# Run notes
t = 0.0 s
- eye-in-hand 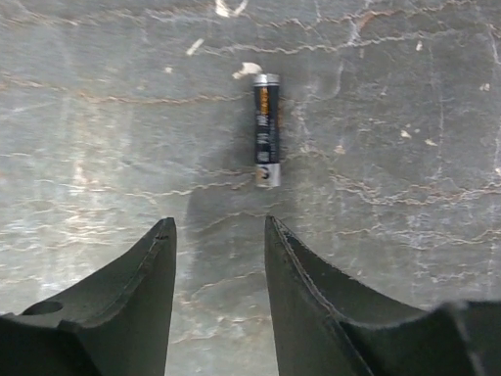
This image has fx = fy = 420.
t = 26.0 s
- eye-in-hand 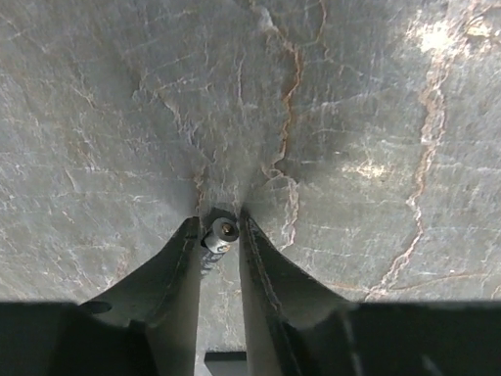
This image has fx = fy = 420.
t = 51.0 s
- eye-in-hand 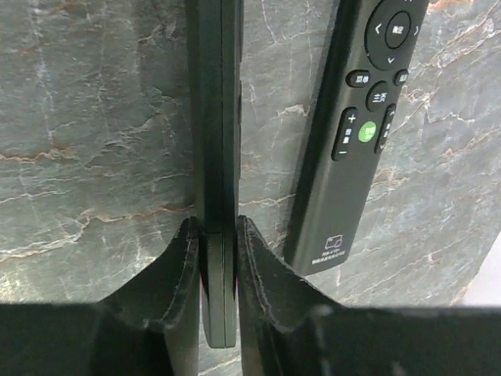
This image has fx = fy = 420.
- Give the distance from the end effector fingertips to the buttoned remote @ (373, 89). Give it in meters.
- 0.078 m
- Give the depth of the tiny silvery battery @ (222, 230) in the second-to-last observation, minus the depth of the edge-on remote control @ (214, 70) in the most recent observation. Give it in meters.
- 0.053 m
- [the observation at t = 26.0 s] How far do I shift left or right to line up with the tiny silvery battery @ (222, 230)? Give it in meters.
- right by 0.001 m
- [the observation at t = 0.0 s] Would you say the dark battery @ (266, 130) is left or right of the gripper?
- right
